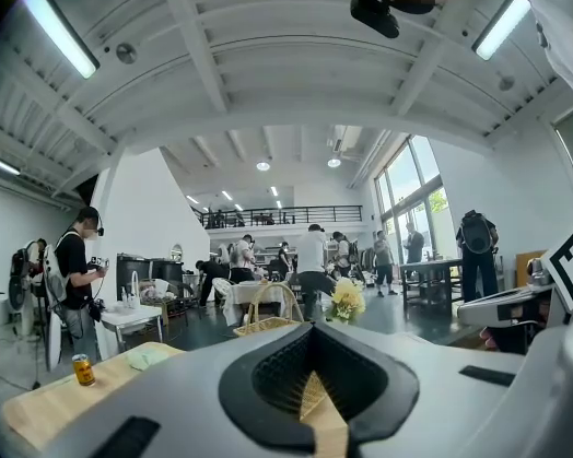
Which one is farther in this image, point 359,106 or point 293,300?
point 359,106

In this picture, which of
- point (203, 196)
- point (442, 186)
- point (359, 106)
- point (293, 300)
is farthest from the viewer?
point (203, 196)

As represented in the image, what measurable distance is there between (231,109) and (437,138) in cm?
249.1

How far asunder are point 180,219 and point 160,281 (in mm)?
2353

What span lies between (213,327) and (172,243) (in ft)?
6.760

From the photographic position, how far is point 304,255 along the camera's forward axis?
2.030 m

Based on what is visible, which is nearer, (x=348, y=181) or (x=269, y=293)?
(x=269, y=293)

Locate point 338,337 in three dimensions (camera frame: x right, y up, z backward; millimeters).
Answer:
(26, -56, -71)

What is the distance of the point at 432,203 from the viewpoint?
3111mm

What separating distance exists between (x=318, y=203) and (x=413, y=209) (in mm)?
3289

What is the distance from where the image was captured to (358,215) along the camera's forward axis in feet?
19.706

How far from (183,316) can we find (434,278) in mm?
4082

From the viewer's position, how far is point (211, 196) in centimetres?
624.3

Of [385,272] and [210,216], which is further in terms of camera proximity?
[210,216]

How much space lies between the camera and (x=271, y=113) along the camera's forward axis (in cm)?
148.7

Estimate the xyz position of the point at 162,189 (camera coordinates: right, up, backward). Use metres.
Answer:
(-2.438, 0.799, -2.900)

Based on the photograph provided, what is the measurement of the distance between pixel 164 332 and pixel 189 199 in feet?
18.619

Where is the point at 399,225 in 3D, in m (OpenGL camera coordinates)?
(3.505, 0.160, -4.435)

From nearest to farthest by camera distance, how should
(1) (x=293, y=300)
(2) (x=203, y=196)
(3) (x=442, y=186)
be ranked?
(1) (x=293, y=300)
(3) (x=442, y=186)
(2) (x=203, y=196)

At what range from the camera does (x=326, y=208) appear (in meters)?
6.058

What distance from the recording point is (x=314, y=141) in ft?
17.231

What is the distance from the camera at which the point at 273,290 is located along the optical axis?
1.692 m

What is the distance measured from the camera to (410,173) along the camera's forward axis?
148.99 inches
